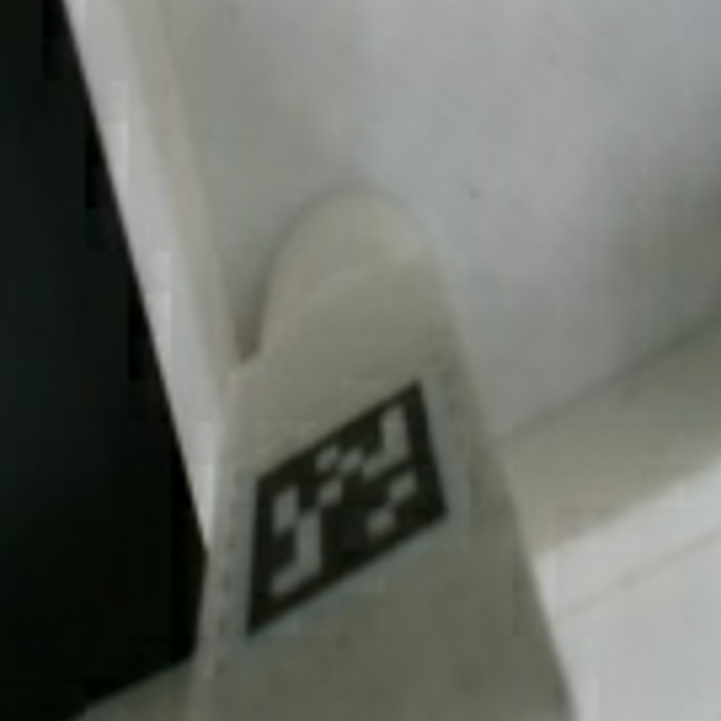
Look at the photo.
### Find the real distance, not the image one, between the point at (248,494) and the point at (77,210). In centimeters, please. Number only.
6.1

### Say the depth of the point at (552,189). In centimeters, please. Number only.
14.7

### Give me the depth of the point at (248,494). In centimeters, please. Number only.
9.8

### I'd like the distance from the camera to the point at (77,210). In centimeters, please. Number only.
14.3

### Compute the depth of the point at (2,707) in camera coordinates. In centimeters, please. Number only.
16.0

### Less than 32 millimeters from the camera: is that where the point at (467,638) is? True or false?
False

